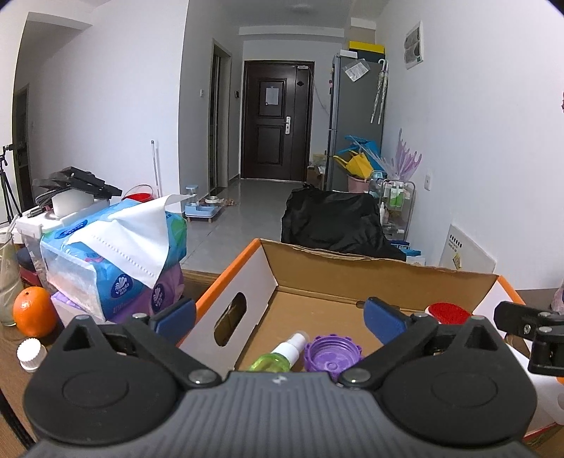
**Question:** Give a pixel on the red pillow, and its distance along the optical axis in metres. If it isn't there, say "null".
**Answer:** null

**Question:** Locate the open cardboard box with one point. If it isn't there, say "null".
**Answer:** [353, 260]

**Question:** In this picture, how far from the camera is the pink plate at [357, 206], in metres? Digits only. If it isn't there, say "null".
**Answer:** null

